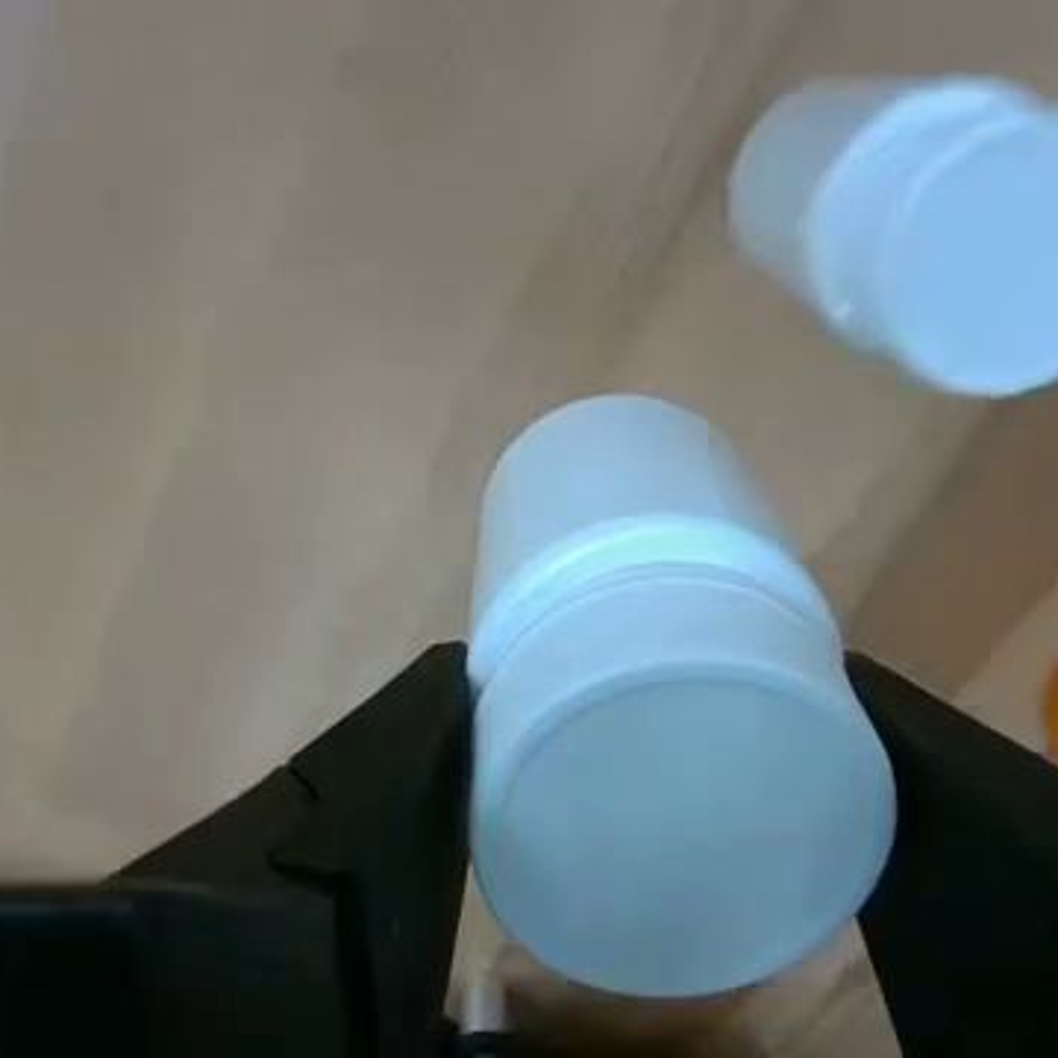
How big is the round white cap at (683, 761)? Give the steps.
Real size ≈ 3.6 cm
Opposite edges: (683, 580), (683, 994)
Size in the image = 994 - 580 = 414 px
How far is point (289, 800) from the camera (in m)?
0.069
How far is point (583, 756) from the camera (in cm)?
7.3
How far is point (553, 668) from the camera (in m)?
0.075
